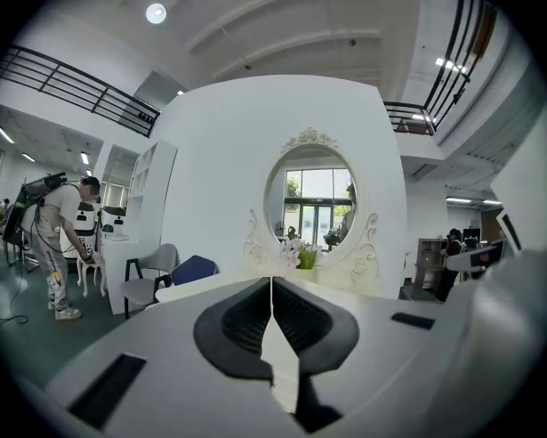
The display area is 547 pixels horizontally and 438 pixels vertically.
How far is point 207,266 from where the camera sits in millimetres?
834

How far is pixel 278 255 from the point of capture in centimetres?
63.6

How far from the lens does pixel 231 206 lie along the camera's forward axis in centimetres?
82.2

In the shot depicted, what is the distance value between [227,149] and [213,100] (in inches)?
35.85

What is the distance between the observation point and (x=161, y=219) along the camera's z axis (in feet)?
3.996

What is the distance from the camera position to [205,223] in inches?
35.84

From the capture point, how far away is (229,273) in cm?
61.8

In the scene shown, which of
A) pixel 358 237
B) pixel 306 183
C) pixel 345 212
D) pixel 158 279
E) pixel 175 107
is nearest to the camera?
pixel 358 237

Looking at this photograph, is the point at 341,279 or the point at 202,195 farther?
the point at 202,195

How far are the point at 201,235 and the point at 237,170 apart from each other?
0.540m

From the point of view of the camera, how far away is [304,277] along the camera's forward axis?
1.593 ft

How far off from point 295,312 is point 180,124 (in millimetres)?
2341

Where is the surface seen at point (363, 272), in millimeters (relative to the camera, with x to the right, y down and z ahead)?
(374, 227, 486)

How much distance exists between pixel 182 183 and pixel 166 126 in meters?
1.714

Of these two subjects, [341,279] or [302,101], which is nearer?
[341,279]

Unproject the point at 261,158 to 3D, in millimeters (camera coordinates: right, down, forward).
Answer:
(-69, -362, 762)

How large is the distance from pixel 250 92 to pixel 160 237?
1.717 meters

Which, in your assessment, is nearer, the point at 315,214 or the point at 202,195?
the point at 315,214

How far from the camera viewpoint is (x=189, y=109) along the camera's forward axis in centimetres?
138.8

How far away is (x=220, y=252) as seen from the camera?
2.725 feet

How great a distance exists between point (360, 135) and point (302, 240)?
62.0 centimetres

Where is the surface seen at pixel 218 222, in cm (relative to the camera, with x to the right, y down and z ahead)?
(-36.8, 2.2, 85.8)

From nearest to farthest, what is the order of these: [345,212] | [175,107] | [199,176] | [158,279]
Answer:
[345,212], [158,279], [199,176], [175,107]
